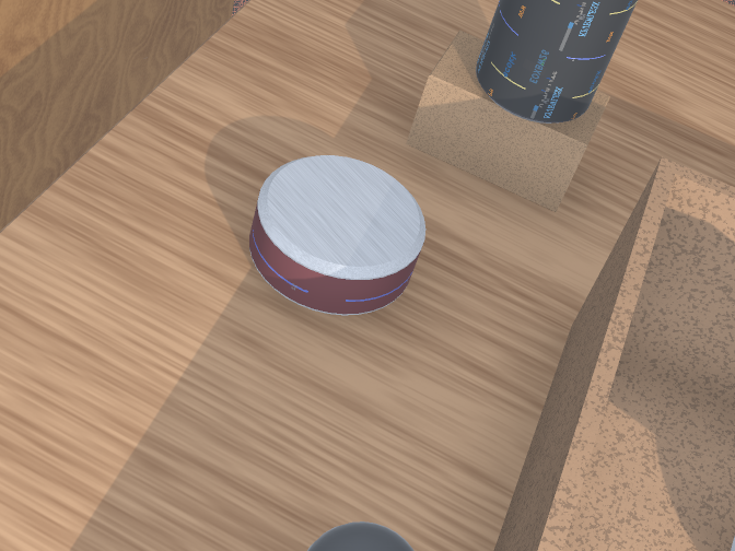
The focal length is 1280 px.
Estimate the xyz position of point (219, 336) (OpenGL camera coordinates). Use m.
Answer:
(-0.070, -0.029, -0.606)

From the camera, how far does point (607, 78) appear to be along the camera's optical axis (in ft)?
2.696

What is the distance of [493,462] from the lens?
592 mm

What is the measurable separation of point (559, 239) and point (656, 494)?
0.544 ft

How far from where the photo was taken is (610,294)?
538 mm

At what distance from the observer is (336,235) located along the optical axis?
61.9 cm

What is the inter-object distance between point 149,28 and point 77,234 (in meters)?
0.391

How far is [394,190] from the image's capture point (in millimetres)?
650

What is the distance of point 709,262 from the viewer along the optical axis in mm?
597

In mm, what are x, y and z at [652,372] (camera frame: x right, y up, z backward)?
(144, -49, -650)

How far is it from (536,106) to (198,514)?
28.3 cm

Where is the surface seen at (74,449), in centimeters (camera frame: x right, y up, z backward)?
(-12.4, -7.4, -54.6)

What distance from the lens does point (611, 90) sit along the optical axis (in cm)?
81.4

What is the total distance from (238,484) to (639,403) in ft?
0.682

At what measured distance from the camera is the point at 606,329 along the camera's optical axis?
19.61 inches

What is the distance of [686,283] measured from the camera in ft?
1.999
